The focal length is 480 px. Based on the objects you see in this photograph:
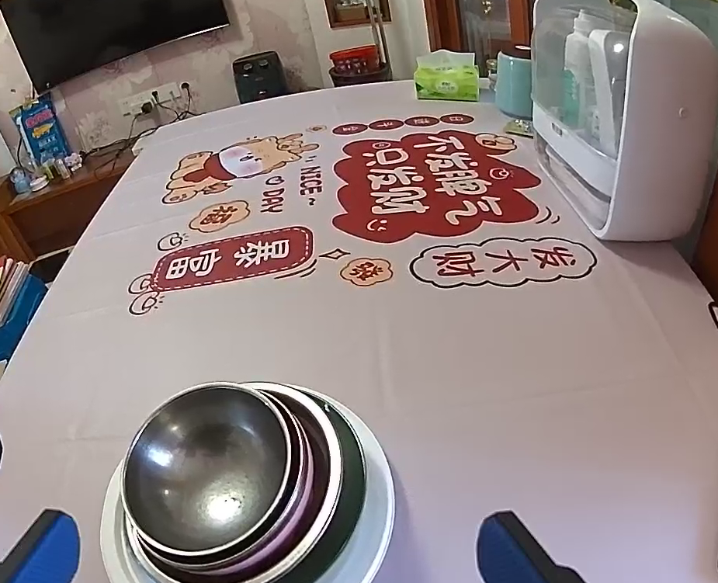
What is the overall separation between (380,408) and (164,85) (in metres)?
2.31

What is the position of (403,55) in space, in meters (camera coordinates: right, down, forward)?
(0.246, -1.127, 2.065)

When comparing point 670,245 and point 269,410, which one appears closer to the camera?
point 269,410

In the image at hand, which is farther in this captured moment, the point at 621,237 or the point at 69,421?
the point at 621,237

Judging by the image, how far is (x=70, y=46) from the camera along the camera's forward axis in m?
1.85

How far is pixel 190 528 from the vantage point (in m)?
0.22

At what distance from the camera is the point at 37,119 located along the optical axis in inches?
80.13

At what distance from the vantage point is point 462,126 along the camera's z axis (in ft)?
2.71

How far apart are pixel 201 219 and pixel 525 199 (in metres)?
0.46

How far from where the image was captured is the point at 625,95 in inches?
16.17

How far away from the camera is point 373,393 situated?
0.40 m

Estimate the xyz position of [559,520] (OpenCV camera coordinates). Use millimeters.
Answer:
(152, 155, 294)

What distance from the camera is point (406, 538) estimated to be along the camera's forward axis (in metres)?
0.30

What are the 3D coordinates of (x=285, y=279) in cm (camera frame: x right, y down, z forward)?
(-8.2, -1.4, 53.2)

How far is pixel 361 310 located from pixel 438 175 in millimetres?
304

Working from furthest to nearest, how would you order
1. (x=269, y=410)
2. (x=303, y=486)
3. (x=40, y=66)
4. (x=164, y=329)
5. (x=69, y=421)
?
1. (x=40, y=66)
2. (x=164, y=329)
3. (x=69, y=421)
4. (x=269, y=410)
5. (x=303, y=486)

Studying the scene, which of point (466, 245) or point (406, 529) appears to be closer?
point (406, 529)

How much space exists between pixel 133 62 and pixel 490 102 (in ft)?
6.31

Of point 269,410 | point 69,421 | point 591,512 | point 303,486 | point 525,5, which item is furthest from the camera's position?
point 525,5

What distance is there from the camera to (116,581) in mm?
259

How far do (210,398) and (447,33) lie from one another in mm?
1700

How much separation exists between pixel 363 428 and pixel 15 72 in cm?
269.9

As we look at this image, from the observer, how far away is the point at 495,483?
32.4 centimetres
